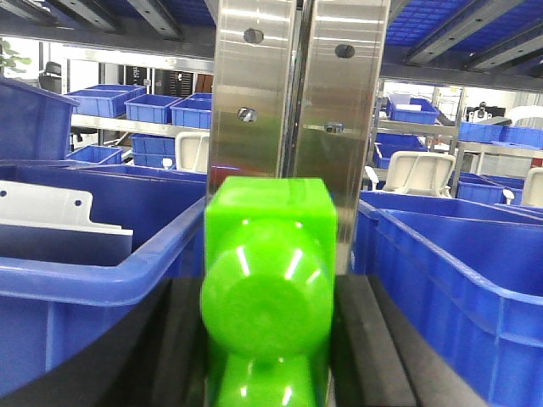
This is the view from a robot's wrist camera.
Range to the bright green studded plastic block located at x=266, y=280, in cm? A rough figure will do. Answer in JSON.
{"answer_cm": 9}
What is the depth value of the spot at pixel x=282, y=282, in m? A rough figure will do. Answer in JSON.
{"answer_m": 0.09}
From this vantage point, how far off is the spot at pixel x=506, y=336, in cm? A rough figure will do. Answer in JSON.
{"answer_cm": 25}
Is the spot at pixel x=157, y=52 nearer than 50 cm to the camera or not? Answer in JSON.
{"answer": false}
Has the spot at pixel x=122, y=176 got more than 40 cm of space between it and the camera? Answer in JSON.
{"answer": true}
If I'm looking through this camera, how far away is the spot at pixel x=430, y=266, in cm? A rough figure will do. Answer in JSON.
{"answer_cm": 38}
